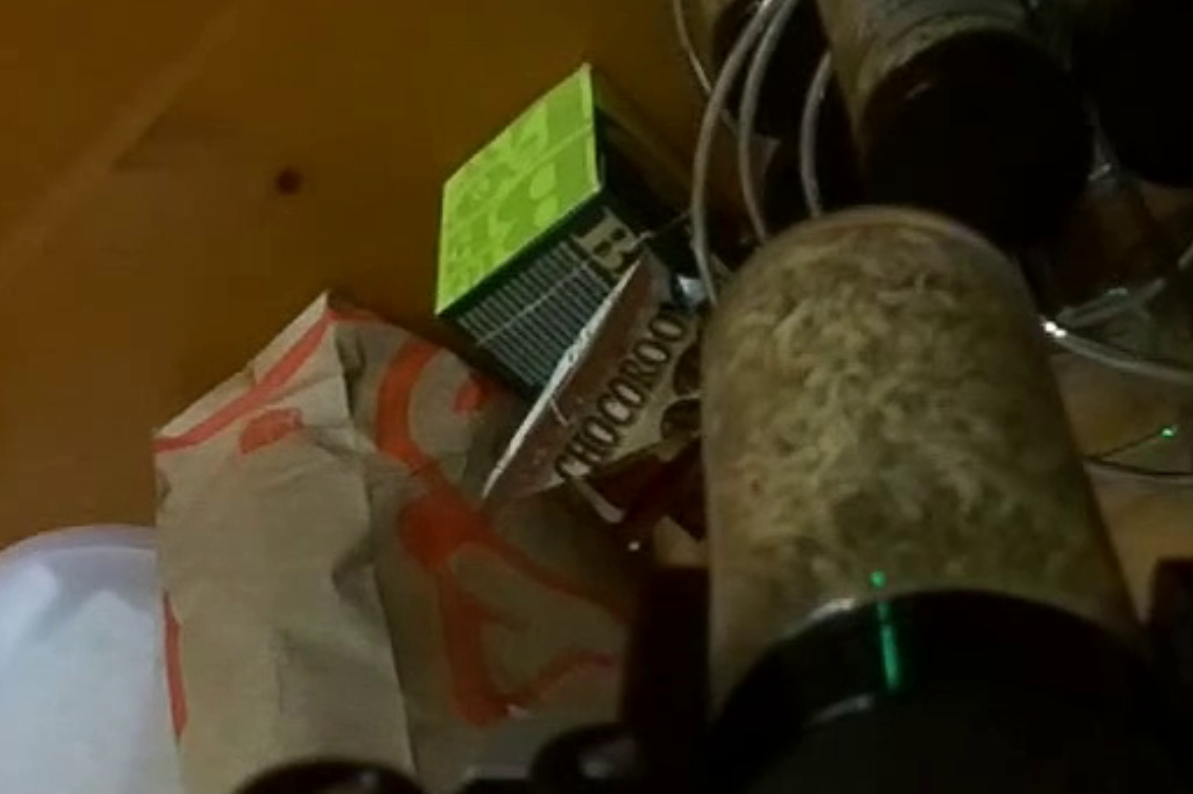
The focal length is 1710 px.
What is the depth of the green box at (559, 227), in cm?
55.4
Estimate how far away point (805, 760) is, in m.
0.147
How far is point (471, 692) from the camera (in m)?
0.485
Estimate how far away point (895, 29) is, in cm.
34.2
